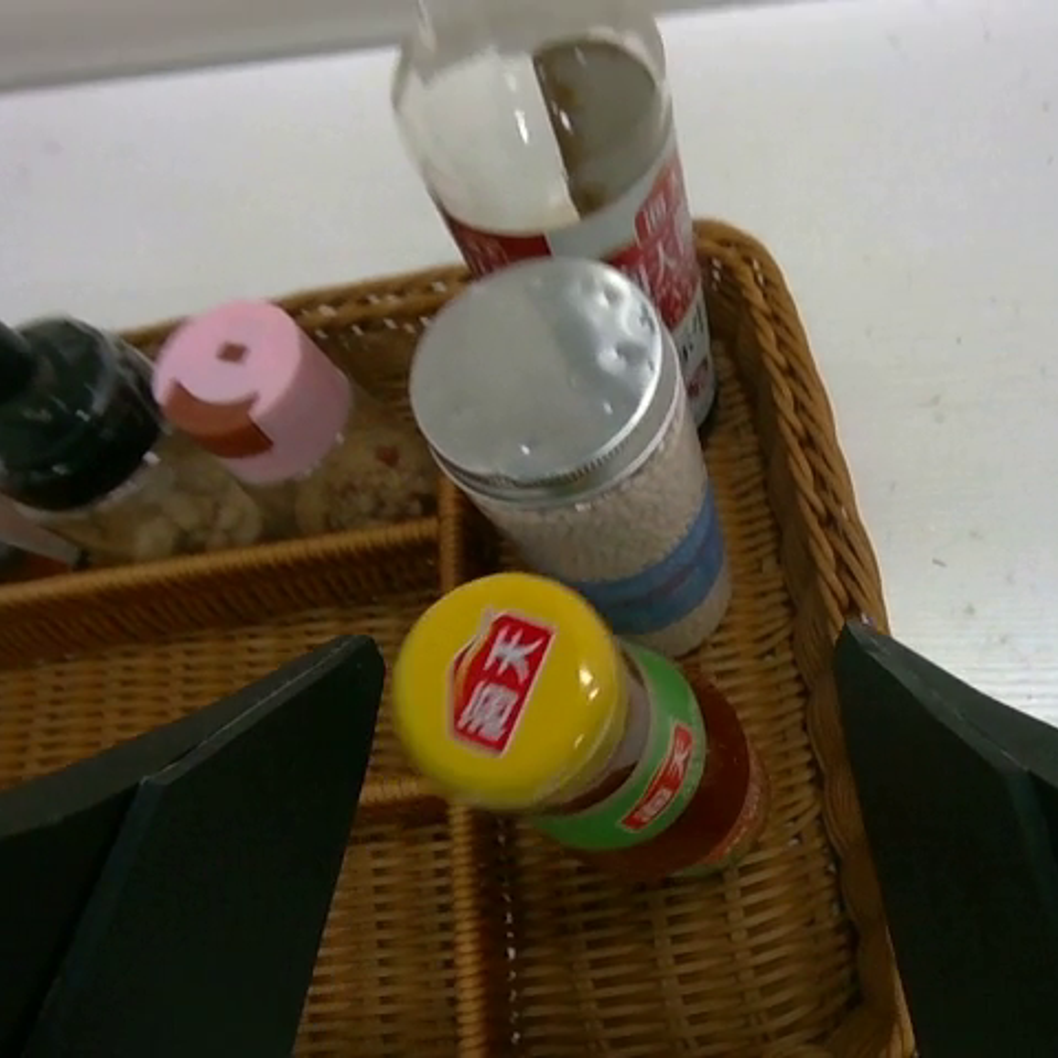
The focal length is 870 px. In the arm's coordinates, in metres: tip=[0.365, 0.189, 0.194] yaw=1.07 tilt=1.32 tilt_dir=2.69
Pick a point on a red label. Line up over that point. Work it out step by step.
Red label: pixel (494, 671)
Spot straight below the gripper: (605, 649)
Gap right in the image ≈ -0.009 m
Gap up in the image ≈ -0.012 m
Image right, in the arm's axes = (cos(yaw), sin(yaw)) = (cos(1.07), sin(1.07)) = (0.480, 0.877)
Image up, in the arm's axes = (-sin(yaw), cos(yaw)) = (-0.877, 0.480)
Move = gap right × image right + gap up × image up = -0.009 × (0.480, 0.877) + (-0.012) × (-0.877, 0.480) = (0.006, -0.014) m
Goal = tip + move = (0.365, 0.189) + (0.006, -0.014) = (0.371, 0.175) m
Distance to move = √(0.006² + (-0.014)²) = 0.015 m
Lined up before the move (within 0.02 m)? 0.015 < 0.02, so yes
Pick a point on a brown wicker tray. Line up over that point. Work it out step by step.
Brown wicker tray: pixel (470, 942)
Spot straight below the gripper: (605, 649)
Gap right in the image ≈ -0.060 m
Gap up in the image ≈ -0.045 m
Image right, in the arm's axes = (cos(yaw), sin(yaw)) = (cos(1.07), sin(1.07)) = (0.480, 0.877)
Image up, in the arm's axes = (-sin(yaw), cos(yaw)) = (-0.877, 0.480)
Move = gap right × image right + gap up × image up = -0.060 × (0.480, 0.877) + (-0.045) × (-0.877, 0.480) = (0.011, -0.074) m
Goal = tip + move = (0.365, 0.189) + (0.011, -0.074) = (0.376, 0.115) m
Distance to move = √(0.011² + (-0.074)²) = 0.075 m
Lined up before the move (within 0.02 m)? 0.075 ≥ 0.02, so no
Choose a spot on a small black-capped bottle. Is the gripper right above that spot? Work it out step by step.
Small black-capped bottle: pixel (49, 419)
Spot straight below the gripper: (605, 649)
Gap right in the image ≈ -0.177 m
Gap up in the image ≈ 0.095 m
Image right, in the arm's axes = (cos(yaw), sin(yaw)) = (cos(1.07), sin(1.07)) = (0.480, 0.877)
Image up, in the arm's axes = (-sin(yaw), cos(yaw)) = (-0.877, 0.480)
Move = gap right × image right + gap up × image up = -0.177 × (0.480, 0.877) + 0.095 × (-0.877, 0.480) = (-0.168, -0.110) m
Goal = tip + move = (0.365, 0.189) + (-0.168, -0.110) = (0.197, 0.079) m
Distance to move = √((-0.168)² + (-0.110)²) = 0.201 m
Lined up (within 0.02 m)? 0.201 ≥ 0.02, so no
